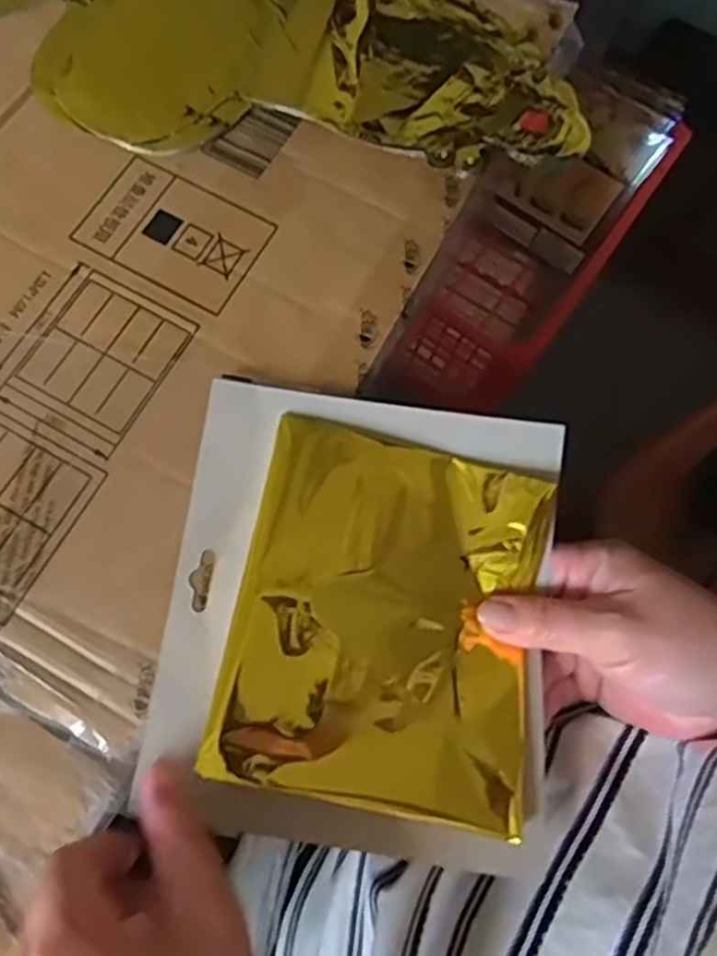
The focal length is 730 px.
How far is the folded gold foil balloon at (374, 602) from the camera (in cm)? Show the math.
Endpoints: (447, 454), (358, 810)
Actual span ≈ 15.7 cm
Span in pixels = √((447 - 358)² + (810 - 454)²) = 367 px
Depth = focal length × actual span / span in pixels = 730 × 15.7 / 367 = 31.2 cm
